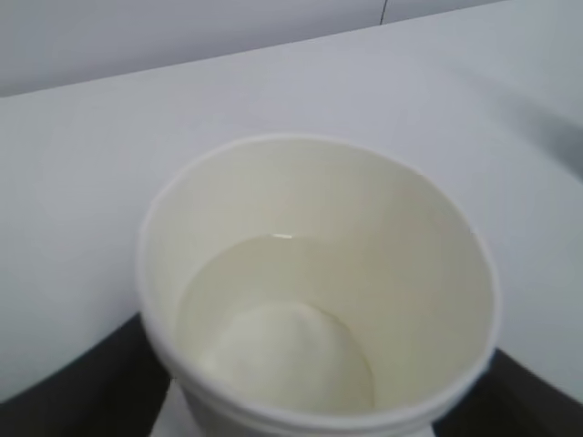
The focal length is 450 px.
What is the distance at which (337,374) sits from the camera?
0.150m

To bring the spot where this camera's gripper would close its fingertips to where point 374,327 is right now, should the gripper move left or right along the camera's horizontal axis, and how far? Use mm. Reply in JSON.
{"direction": "right", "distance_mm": 24}

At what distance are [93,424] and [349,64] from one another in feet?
1.058

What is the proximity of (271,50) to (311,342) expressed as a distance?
26.0 cm

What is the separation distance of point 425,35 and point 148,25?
0.252m

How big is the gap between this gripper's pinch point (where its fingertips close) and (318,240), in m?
0.029

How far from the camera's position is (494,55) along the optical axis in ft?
1.325

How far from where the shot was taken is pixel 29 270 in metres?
0.174

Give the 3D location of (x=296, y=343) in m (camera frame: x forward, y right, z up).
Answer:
(0.154, 0.002, -0.048)

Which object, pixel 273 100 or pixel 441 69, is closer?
pixel 273 100

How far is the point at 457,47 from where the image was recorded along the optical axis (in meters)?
0.406

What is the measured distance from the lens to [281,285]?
0.152 m

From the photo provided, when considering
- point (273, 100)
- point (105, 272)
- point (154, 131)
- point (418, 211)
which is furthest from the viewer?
point (273, 100)

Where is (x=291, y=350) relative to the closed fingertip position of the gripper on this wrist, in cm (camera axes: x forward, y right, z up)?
(3.3, -0.2, -1.8)

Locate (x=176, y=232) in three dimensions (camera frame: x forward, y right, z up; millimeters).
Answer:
(106, -27, -7)

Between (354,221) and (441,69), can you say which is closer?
(354,221)

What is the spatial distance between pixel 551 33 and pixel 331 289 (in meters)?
0.460

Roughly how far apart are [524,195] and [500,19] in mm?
315

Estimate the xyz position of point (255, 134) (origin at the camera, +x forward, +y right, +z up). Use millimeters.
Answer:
(263, -21, 41)

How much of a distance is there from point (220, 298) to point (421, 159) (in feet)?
0.552

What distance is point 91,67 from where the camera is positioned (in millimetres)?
301

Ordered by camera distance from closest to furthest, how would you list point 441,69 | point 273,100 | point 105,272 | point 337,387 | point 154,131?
point 337,387, point 105,272, point 154,131, point 273,100, point 441,69

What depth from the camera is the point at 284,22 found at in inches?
14.82

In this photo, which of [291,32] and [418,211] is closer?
[418,211]

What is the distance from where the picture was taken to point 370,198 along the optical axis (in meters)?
0.127

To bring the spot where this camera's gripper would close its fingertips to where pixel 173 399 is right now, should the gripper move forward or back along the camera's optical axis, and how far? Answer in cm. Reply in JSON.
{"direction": "forward", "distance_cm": 2.4}

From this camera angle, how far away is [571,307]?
194 millimetres
